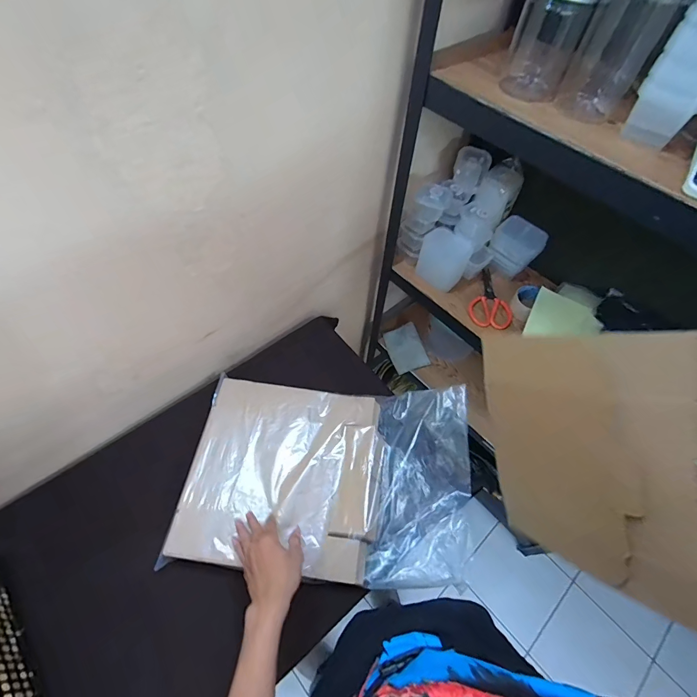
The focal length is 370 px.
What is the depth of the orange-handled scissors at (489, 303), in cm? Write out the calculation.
Edges: (481, 271), (511, 325)
Actual size across the view ≈ 15.8 cm
Size in pixels = √((511 − 481)² + (325 − 271)²) = 62 px
Distance = focal length × actual size / size in pixels = 370 × 15.8 / 62 = 94.3 cm
